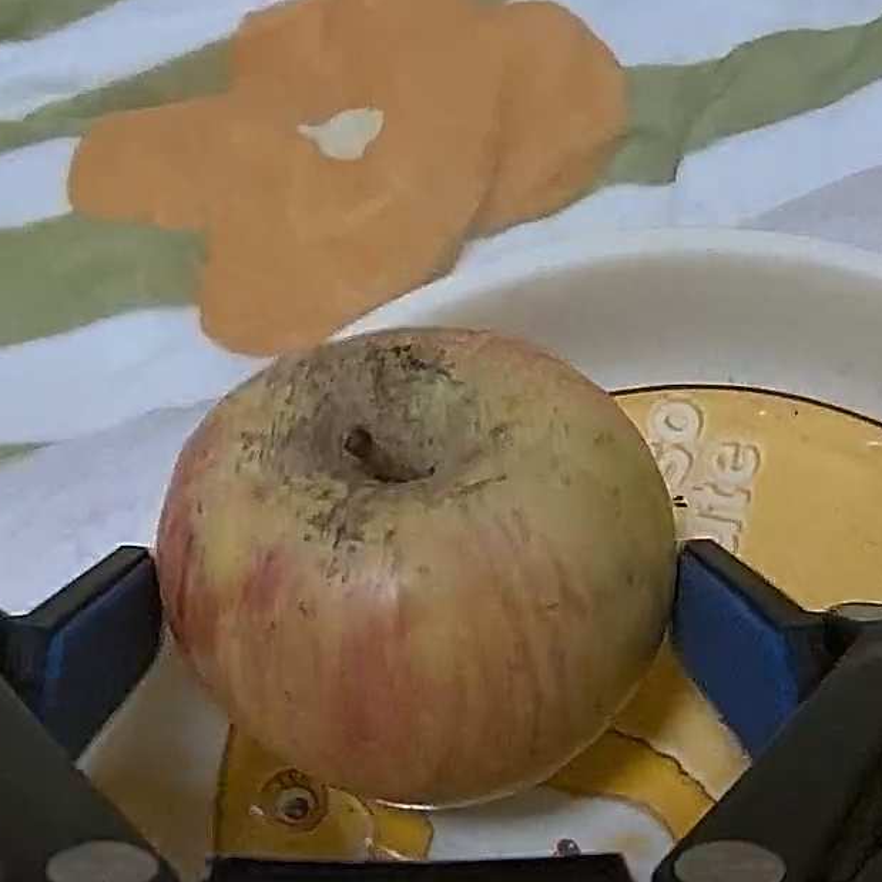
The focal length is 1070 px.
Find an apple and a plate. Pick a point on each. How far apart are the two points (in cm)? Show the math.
Apple: pixel (418, 557), depth ≈ 11.8 cm
Plate: pixel (775, 304), depth ≈ 19.3 cm
Difference across the image ≈ 7.4 cm
Depth difference = 19.3 - 11.8 = 7.5 cm
Distance = sqrt(difference across the image^2 + depth difference^2) = sqrt(7.4^2 + 7.5^2) = 10.5 cm
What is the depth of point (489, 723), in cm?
11.6
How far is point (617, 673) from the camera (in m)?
0.123
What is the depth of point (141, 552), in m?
0.137
